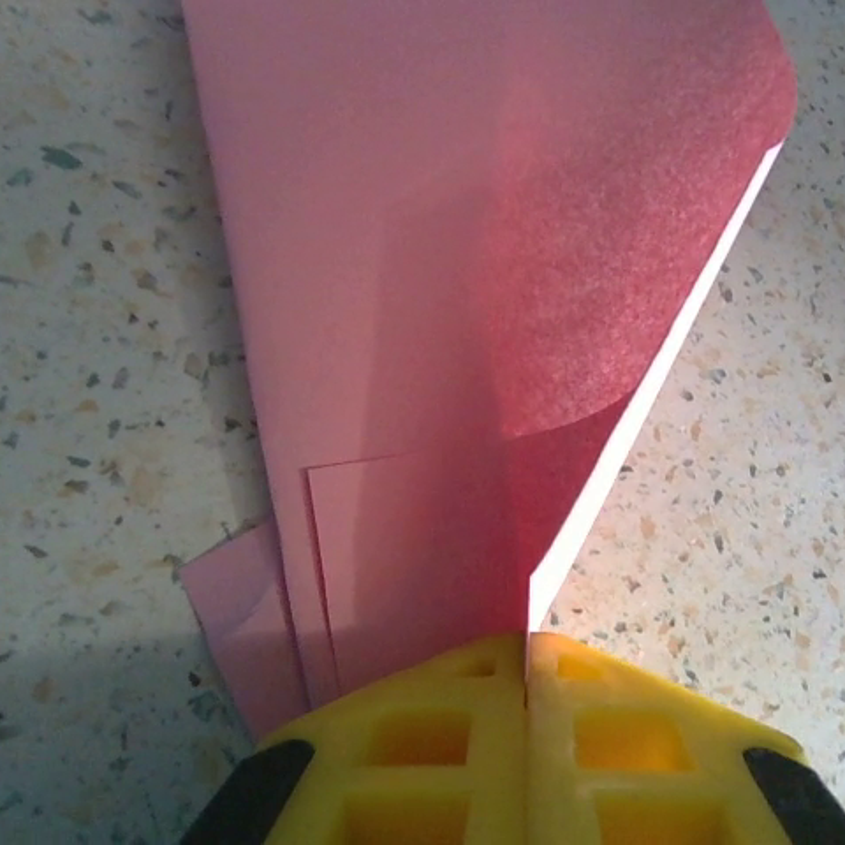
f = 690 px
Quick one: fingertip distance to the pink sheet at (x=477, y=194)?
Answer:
Close to 77 millimeters.
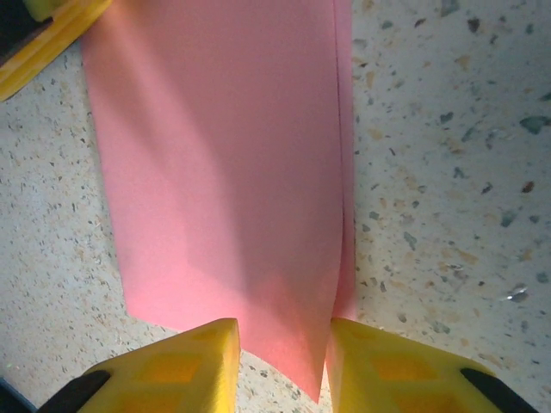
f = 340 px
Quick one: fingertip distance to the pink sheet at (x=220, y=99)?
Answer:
Close to 68 millimeters.
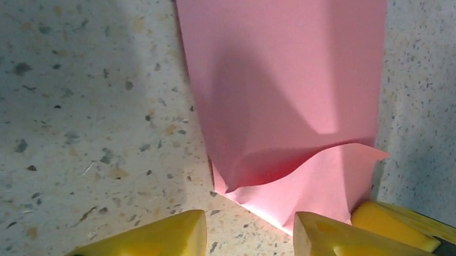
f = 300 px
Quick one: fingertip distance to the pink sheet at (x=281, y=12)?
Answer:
Close to 75 millimeters.
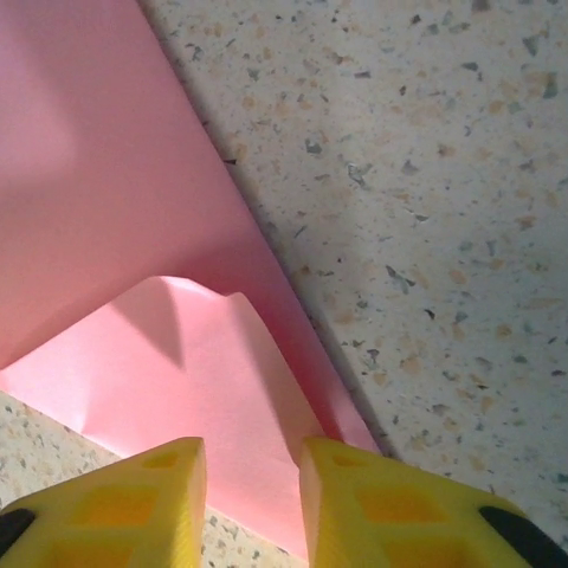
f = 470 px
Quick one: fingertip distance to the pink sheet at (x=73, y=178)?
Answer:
Close to 90 millimeters.
